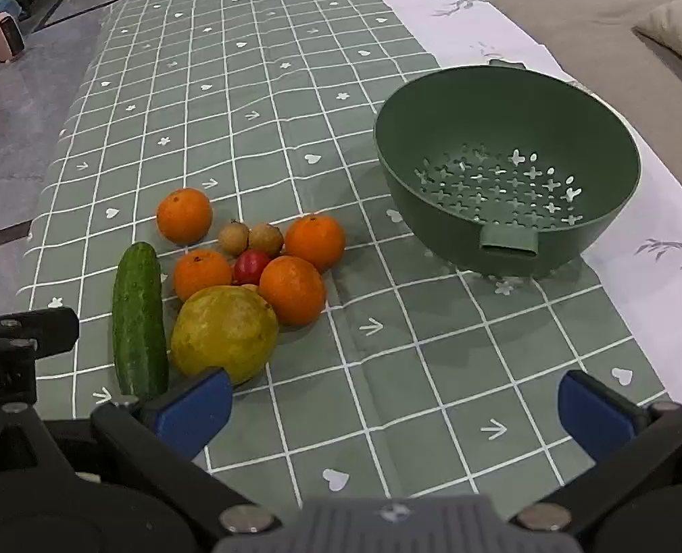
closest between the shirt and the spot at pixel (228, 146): not in view
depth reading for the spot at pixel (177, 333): 12 inches
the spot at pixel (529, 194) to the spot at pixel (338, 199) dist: 6 inches
